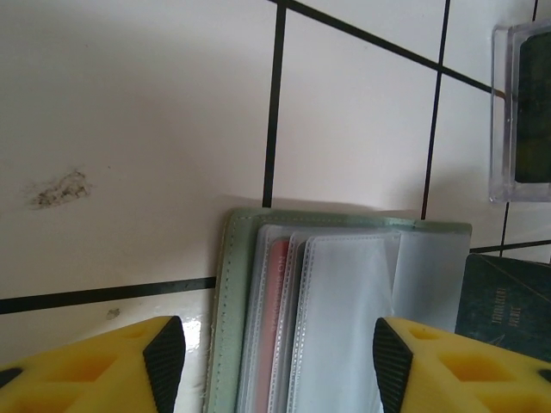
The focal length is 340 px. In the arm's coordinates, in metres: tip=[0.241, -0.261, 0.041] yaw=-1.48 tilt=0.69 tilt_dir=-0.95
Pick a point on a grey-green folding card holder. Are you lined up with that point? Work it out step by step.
Grey-green folding card holder: pixel (244, 223)
Spot straight below the gripper: (226, 296)
Offset right in the image ≈ 0.007 m
Offset up in the image ≈ 0.025 m
Image right, in the arm's axes = (cos(yaw), sin(yaw)) = (cos(-1.48), sin(-1.48)) = (0.091, -0.996)
Image up, in the arm's axes = (-sin(yaw), cos(yaw)) = (0.996, 0.091)
Move = offset right × image right + offset up × image up = 0.007 × (0.091, -0.996) + 0.025 × (0.996, 0.091) = (0.026, -0.005) m
New position = tip + move = (0.241, -0.261) + (0.026, -0.005) = (0.267, -0.266) m
Distance to move = √(0.026² + (-0.005)²) = 0.026 m
Lined up (within 0.02 m)? 0.026 ≥ 0.02, so no
